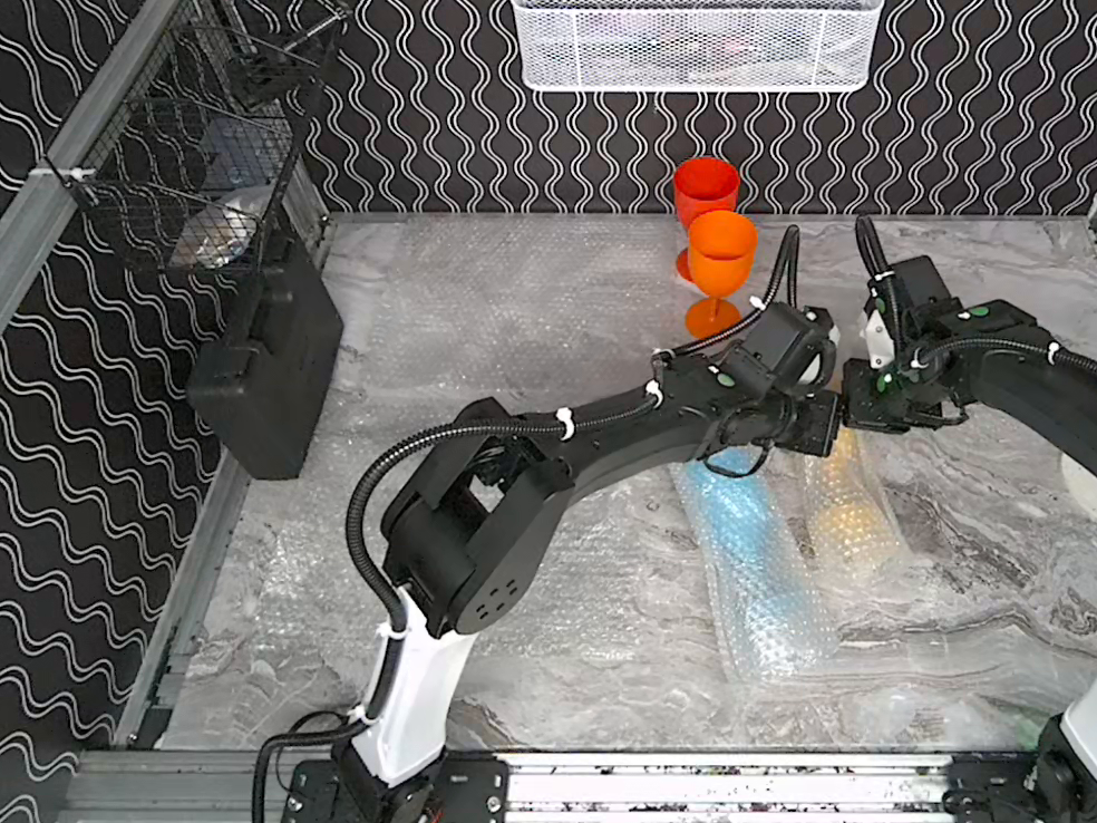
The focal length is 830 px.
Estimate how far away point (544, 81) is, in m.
0.935
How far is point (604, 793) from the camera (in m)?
0.779
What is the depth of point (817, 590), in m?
0.890
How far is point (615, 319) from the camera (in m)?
1.114
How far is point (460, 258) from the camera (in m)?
1.182
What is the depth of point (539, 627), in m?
0.862
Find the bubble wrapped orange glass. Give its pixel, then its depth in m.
(625, 603), 0.878 m
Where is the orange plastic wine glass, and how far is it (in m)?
(722, 243), 1.027 m
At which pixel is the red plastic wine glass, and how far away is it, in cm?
(704, 184), 107.4 cm
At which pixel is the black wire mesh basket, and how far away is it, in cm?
(190, 161), 95.5 cm
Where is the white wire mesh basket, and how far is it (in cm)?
(629, 19), 61.0 cm
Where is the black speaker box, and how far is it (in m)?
(262, 388), 0.830 m
